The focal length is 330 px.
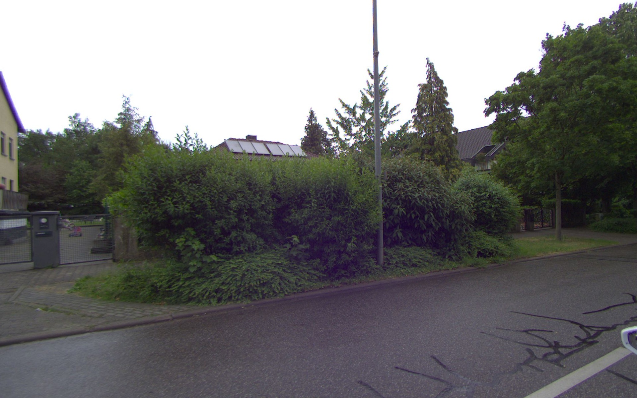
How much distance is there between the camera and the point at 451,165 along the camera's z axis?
23.4 meters

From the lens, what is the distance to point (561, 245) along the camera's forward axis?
39.6ft

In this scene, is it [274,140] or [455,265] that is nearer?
[455,265]

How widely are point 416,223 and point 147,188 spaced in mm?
6759

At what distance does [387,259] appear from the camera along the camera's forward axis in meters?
7.94

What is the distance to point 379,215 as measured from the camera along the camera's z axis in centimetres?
759

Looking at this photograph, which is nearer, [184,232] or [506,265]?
[184,232]

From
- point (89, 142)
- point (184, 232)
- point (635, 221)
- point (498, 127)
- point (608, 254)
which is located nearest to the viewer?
point (184, 232)

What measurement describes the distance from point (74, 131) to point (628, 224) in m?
66.3

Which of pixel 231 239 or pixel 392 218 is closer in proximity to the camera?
pixel 231 239

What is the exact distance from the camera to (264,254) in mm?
6334

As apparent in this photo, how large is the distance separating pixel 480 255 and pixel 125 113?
3189cm

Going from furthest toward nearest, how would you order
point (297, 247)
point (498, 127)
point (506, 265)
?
1. point (498, 127)
2. point (506, 265)
3. point (297, 247)

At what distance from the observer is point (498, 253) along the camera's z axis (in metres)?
9.89

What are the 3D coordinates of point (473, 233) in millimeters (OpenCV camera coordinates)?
(4626, 946, 9897)

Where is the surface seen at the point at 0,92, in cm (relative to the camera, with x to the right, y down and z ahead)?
(-2111, -687, 2151)

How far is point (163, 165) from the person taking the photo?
5944mm

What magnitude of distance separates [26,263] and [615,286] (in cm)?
1312

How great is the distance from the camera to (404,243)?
8707 mm

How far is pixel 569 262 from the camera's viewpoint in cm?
903

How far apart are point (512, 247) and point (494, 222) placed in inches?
41.0

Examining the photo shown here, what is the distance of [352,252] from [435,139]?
18.4 m

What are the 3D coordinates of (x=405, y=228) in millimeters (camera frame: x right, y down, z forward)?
(2269, 690, 8748)
